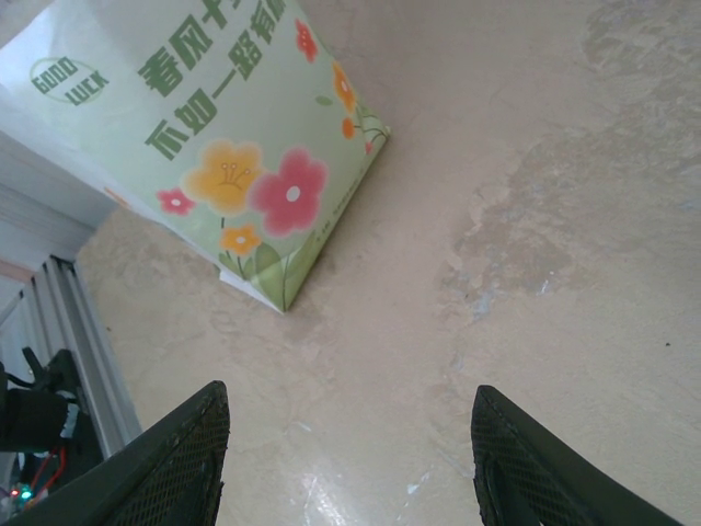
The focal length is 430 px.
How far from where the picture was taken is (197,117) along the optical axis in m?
0.257

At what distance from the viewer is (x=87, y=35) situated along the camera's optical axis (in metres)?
0.206

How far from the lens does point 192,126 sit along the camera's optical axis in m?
0.257

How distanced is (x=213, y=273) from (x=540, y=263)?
1.085 ft

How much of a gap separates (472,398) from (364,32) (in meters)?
0.433

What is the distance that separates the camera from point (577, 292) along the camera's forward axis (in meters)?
0.281

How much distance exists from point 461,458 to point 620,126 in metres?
0.260

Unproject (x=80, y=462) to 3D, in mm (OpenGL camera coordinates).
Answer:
(-278, -210, -444)

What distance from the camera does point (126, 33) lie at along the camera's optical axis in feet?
0.706

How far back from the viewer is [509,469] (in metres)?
0.076

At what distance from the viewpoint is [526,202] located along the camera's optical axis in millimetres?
324

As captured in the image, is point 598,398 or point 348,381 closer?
point 598,398

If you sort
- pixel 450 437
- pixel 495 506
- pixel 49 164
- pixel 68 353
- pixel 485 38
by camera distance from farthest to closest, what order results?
1. pixel 49 164
2. pixel 68 353
3. pixel 485 38
4. pixel 450 437
5. pixel 495 506

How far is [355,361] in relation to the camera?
34.3cm

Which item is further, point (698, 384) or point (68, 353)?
point (68, 353)

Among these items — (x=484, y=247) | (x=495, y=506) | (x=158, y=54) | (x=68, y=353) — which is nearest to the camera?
(x=495, y=506)

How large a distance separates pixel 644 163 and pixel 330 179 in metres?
0.226

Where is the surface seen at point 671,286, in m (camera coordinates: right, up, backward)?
(0.194, -0.016, -0.256)

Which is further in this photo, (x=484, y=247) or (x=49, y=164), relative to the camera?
(x=49, y=164)

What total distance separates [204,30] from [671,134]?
1.013 ft

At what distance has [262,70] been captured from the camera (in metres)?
0.277

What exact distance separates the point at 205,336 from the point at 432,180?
27.1cm

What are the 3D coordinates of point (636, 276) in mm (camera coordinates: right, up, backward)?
(181, -10, -268)
